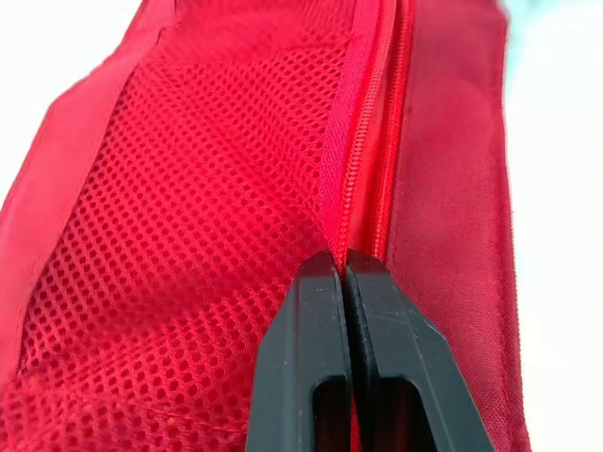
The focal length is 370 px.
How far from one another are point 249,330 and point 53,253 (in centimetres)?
8.2

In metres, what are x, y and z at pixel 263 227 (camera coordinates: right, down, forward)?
(-0.012, 0.000, 0.113)

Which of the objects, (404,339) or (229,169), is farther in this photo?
(229,169)

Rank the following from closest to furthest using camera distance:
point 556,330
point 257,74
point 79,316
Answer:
point 556,330 < point 79,316 < point 257,74

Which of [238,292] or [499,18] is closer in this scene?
[238,292]

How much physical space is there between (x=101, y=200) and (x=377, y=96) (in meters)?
0.105

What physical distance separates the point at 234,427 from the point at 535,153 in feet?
0.387

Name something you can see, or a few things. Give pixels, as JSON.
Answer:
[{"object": "zipper", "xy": [364, 141]}]

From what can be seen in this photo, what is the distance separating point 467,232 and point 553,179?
3.3cm

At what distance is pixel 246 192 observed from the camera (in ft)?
0.397

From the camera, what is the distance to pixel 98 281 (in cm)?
12.0

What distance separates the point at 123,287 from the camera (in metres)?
0.117

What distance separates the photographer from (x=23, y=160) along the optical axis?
0.164m

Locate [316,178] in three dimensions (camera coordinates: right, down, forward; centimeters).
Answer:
(0.4, -1.5, 11.1)

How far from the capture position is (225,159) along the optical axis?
0.428ft

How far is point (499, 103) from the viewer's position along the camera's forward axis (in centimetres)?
12.3

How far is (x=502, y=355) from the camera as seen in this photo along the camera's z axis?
0.292 feet

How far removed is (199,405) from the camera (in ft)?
0.308
